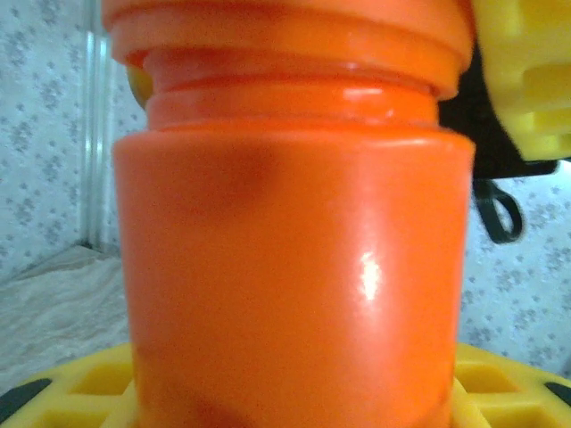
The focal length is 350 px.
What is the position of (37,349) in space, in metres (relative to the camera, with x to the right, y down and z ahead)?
(-0.341, 0.182, 0.467)

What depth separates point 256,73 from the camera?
44mm

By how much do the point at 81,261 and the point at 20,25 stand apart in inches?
15.71

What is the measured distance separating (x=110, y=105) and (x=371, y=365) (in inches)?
29.65

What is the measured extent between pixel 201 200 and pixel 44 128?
692 mm

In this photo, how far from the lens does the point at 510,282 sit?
62.7 centimetres

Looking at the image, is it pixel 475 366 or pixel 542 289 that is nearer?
pixel 475 366

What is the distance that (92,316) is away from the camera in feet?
1.789

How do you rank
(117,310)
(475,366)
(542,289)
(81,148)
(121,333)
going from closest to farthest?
(475,366), (121,333), (117,310), (542,289), (81,148)

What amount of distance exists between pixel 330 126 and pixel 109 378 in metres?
0.065

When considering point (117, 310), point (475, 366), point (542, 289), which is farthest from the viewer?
point (542, 289)

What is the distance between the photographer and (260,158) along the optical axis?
4.2cm

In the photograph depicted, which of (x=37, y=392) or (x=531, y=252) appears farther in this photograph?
(x=531, y=252)

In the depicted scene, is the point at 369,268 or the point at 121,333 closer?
the point at 369,268

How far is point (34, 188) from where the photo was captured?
1.972 ft

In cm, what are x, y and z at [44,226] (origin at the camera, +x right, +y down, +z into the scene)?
(-45.7, 2.1, 64.4)

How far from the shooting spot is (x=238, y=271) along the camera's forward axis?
0.148 feet

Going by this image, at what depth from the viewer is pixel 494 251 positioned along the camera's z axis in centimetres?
61.6

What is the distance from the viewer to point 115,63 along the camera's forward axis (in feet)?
2.108

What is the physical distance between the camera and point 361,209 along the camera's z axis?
0.144 ft

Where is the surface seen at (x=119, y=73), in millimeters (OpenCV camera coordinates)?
(-319, -263, 647)

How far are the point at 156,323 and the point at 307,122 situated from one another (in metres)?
0.036

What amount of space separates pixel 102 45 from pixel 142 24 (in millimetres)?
716
